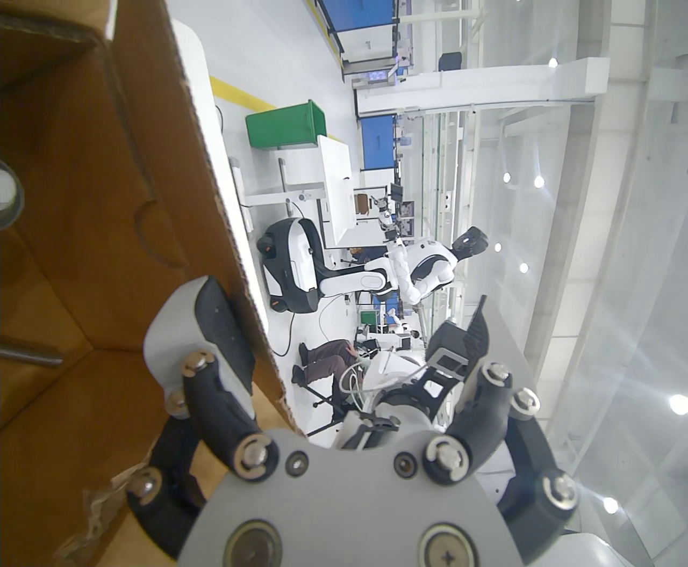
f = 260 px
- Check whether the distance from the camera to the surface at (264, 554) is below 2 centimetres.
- No
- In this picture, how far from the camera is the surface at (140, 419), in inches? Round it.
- Its depth is about 7 inches.
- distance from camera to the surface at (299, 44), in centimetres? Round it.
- Close to 262 centimetres.
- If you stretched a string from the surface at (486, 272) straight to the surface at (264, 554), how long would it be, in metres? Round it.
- 6.89 metres or so.
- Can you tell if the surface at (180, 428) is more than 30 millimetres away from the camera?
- Yes
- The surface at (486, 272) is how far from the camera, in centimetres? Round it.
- Around 612 centimetres.
